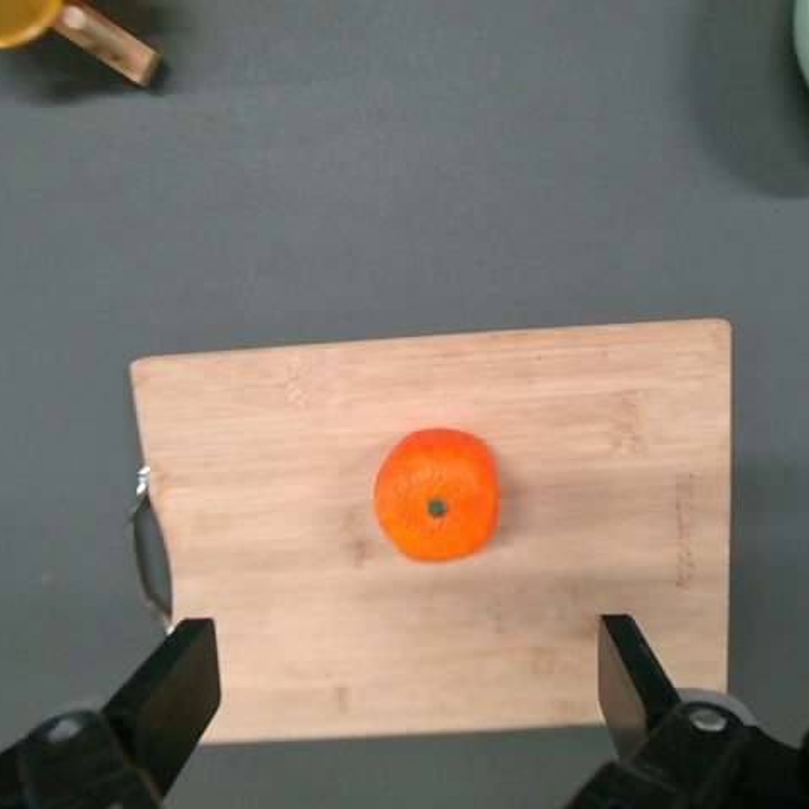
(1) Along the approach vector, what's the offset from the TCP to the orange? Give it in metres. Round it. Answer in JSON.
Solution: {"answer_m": 0.15}
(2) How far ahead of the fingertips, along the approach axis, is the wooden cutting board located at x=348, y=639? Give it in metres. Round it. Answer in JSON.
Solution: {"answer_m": 0.22}
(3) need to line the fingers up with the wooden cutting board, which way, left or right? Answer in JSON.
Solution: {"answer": "left"}
